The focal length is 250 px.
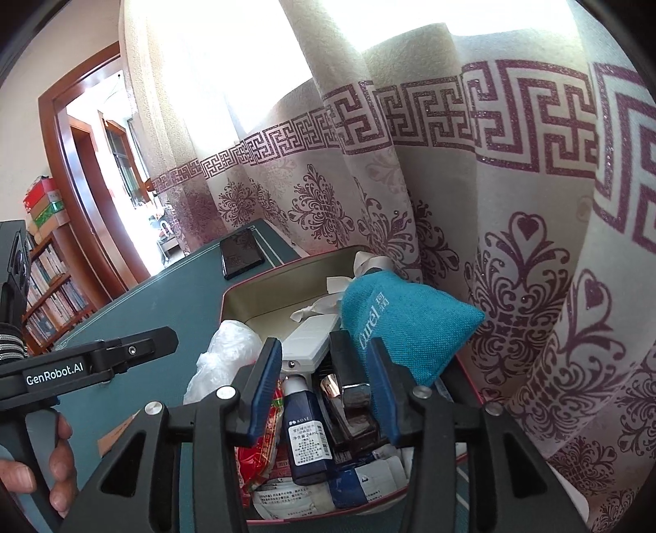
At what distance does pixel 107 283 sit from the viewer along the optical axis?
3.915ft

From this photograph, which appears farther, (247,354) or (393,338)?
(247,354)

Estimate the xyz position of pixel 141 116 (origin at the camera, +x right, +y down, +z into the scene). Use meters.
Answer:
(-0.490, -0.443, 0.437)

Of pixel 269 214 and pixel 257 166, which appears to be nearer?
pixel 257 166

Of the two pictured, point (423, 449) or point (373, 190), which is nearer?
point (423, 449)

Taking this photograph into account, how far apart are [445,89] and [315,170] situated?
22.1 cm

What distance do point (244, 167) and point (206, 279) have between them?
259 mm

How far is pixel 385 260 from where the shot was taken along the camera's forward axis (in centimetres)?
21.7

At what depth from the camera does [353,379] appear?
5.48 inches

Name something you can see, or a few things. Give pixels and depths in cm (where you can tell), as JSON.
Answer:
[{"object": "brown slip", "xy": [117, 435]}, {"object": "dark blue KOSE bottle", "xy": [306, 431], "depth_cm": 13.8}, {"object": "black lipstick tube", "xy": [349, 381], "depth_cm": 13.8}]

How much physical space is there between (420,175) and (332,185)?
142mm

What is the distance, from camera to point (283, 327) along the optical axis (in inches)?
11.23

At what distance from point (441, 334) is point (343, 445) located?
0.289ft

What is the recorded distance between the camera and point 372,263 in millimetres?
223

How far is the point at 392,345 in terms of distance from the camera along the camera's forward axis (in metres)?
0.140

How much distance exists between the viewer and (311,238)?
0.401 meters

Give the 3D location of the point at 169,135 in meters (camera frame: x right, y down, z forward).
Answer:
(-0.401, -0.381, 0.489)

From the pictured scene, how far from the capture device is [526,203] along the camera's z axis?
0.267 feet
